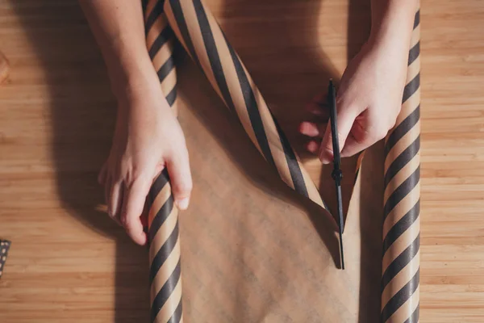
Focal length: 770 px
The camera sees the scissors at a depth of 0.821m.
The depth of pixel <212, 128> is 0.922m.
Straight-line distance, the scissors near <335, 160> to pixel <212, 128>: 0.173m.
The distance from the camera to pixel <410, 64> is 0.881m.
